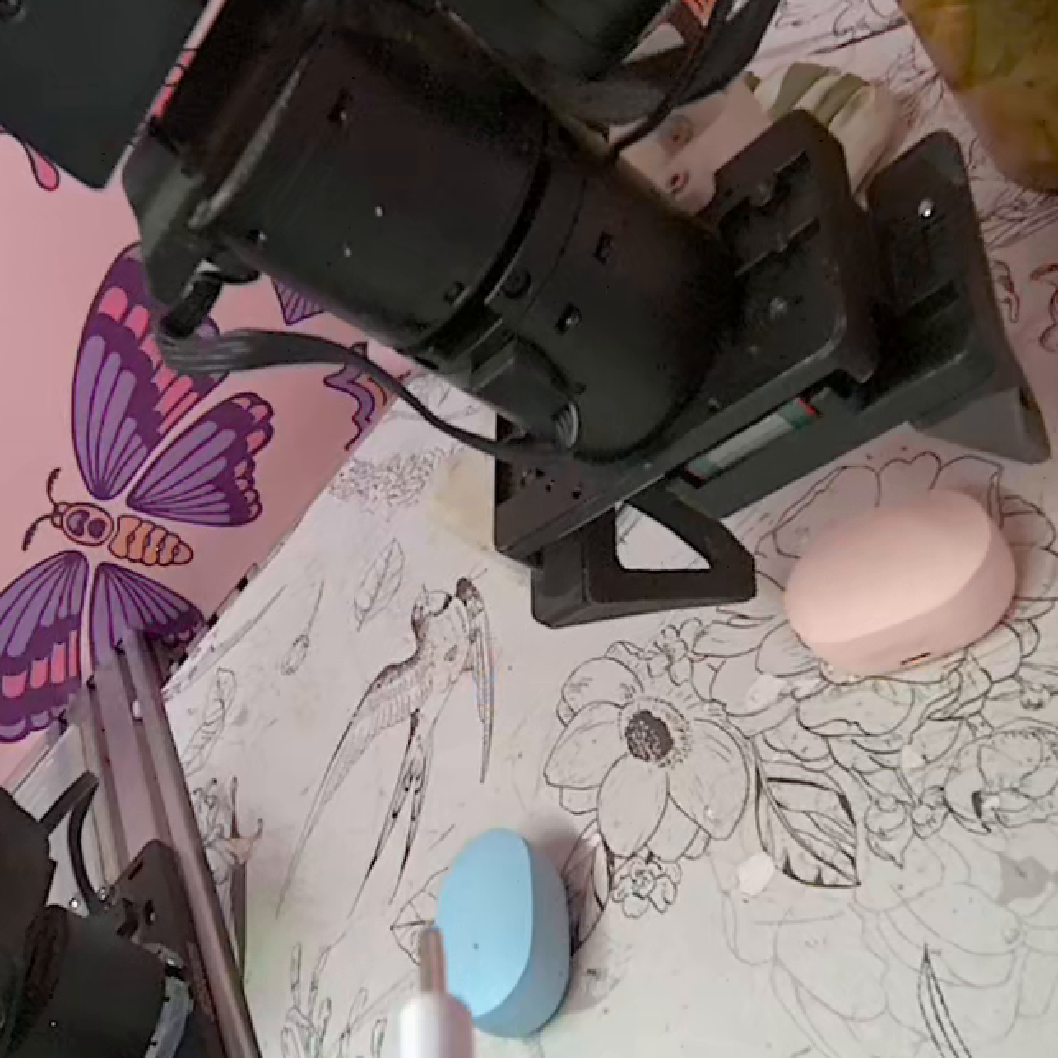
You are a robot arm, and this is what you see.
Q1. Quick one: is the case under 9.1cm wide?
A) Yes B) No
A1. A)

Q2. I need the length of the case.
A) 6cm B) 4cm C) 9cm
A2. A)

